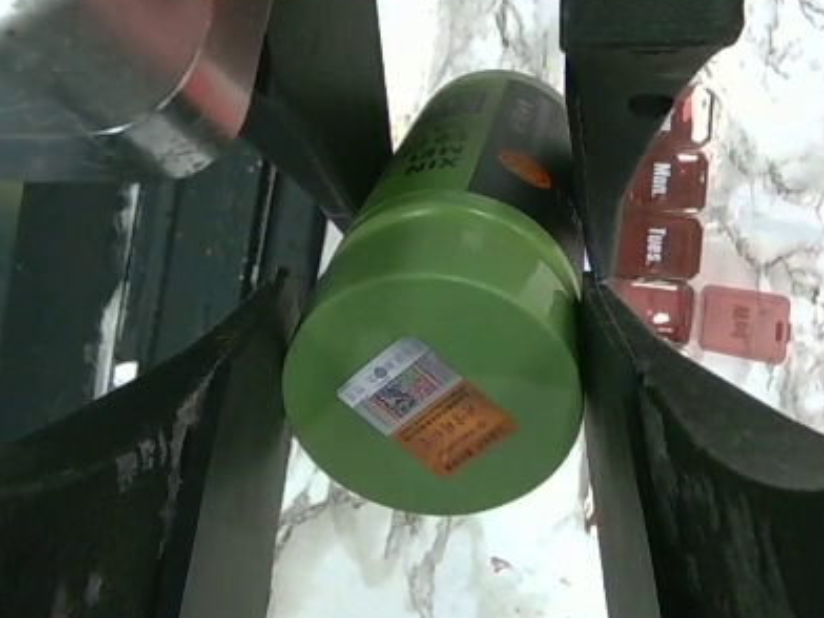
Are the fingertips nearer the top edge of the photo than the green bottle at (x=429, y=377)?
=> Yes.
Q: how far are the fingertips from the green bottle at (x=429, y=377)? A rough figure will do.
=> 2 centimetres from the fingertips.
